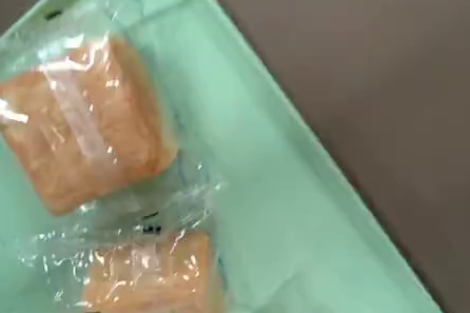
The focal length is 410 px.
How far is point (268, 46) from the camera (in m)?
0.24
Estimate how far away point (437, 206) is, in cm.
27.0
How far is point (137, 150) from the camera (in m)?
0.20
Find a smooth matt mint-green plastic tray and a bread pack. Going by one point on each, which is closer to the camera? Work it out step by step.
Smooth matt mint-green plastic tray: at (291, 216), depth ≈ 26.8 cm
Bread pack: at (80, 121), depth ≈ 20.0 cm
Compare the depths: 20.0 < 26.8
Closer to the camera: bread pack
